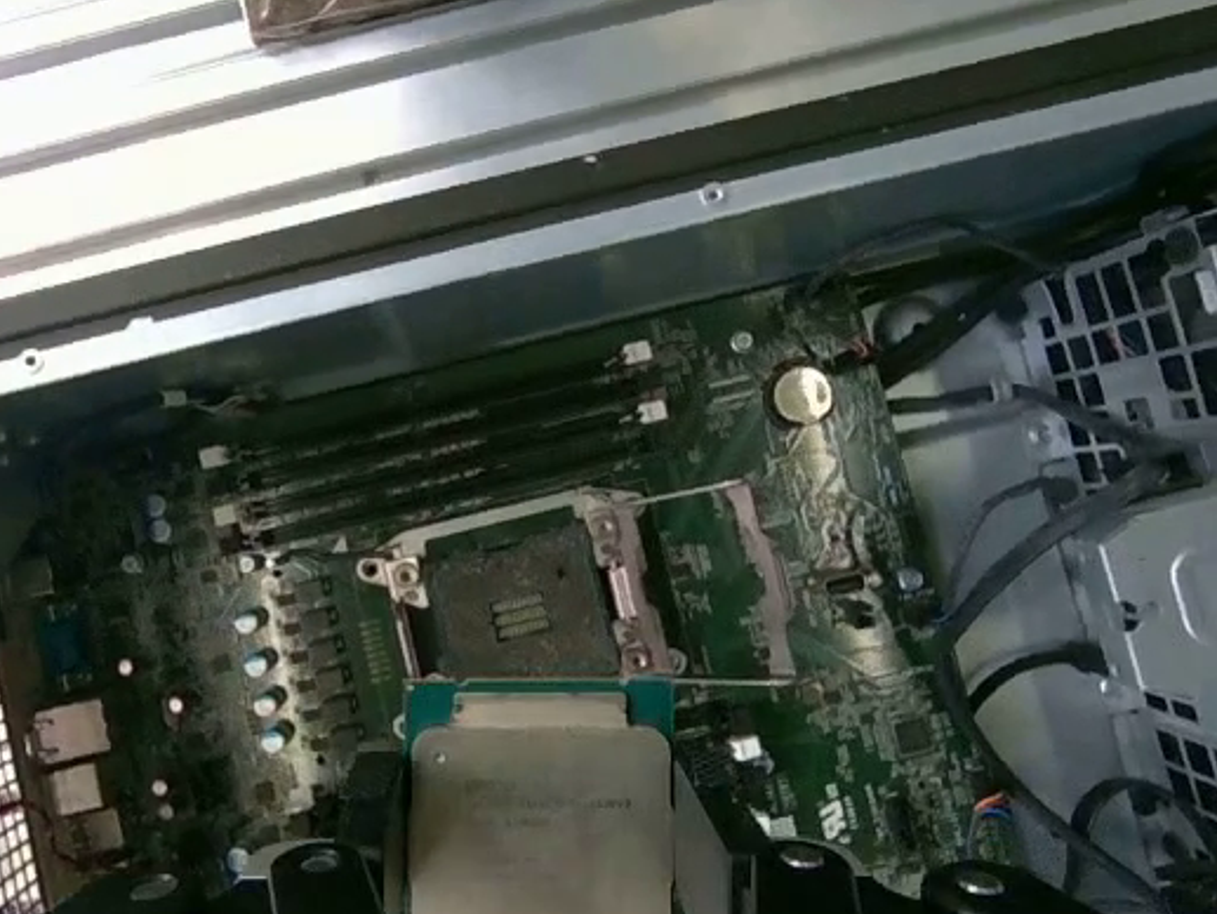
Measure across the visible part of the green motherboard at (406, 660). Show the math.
Actual span ~ 29.9 cm
Endpoints: (41, 720), (929, 575)
Span in pixels = sqrt((929 - 41)**2 + (720 - 575)**2) = 900 px
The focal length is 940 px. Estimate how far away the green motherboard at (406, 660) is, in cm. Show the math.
Depth = focal length * actual span / span in pixels = 940 * 29.9 / 900 = 31.2 cm
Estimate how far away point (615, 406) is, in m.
0.326
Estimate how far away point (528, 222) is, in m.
0.183
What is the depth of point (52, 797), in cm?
29.6
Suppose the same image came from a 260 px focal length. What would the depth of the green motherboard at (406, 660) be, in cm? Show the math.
Depth = focal length * actual span / span in pixels = 260 * 29.9 / 900 = 8.6 cm
